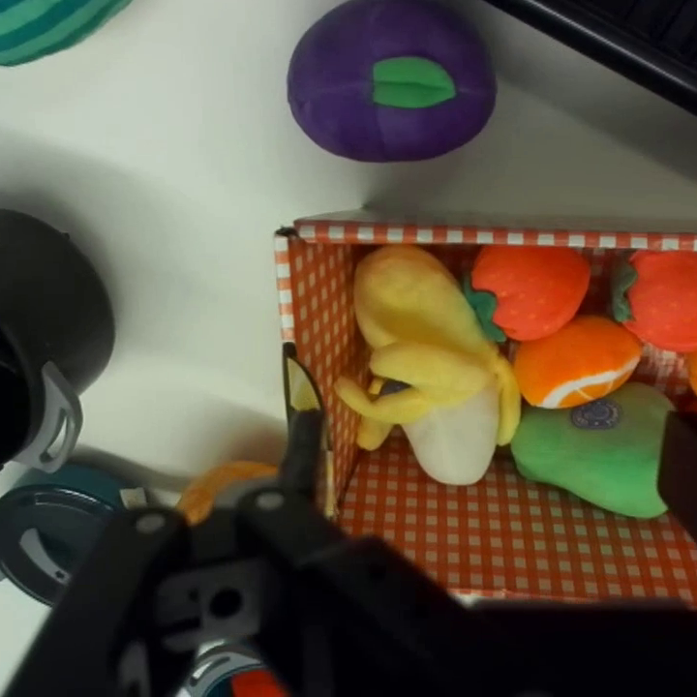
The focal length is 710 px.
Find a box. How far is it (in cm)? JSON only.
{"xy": [604, 236], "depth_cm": 24.9}
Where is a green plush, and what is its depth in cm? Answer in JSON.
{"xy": [595, 449], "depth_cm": 33.5}
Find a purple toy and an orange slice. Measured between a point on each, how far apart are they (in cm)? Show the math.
Purple toy: at (391, 82), depth: about 26.6 cm
Orange slice: at (576, 359), depth: about 32.1 cm
Gap across the image: about 13.6 cm
Depth gap = 32.1 - 26.6 = 5.5 cm
Straight-line distance = sqrt(gap across the image^2 + depth gap^2) = sqrt(13.6^2 + 5.5^2) = 14.7 cm
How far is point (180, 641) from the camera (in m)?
0.113
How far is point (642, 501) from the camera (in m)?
0.342
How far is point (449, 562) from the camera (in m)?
0.344
